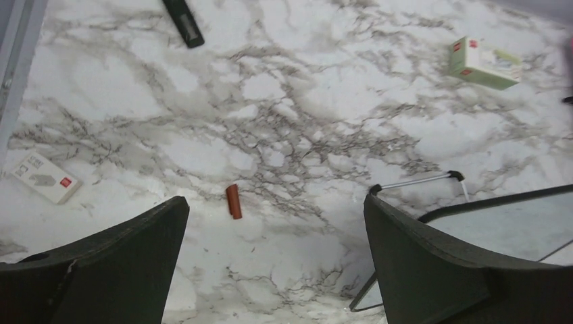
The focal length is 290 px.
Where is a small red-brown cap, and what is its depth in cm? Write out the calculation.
Pixel: (233, 202)
Edges: (231, 185), (236, 219)
Size in pixels = √((236 − 231)² + (219 − 185)²) = 34 px
Actual size ≈ 4.1 cm
Depth = focal length × actual size ÷ size in pixels = 290 × 4.1 ÷ 34 = 35.0 cm
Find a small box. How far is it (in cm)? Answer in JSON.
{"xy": [483, 62], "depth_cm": 45.7}
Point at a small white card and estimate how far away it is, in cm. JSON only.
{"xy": [44, 176], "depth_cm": 30.0}
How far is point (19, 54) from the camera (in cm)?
33.2
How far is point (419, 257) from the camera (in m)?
0.086
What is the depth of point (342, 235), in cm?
38.7
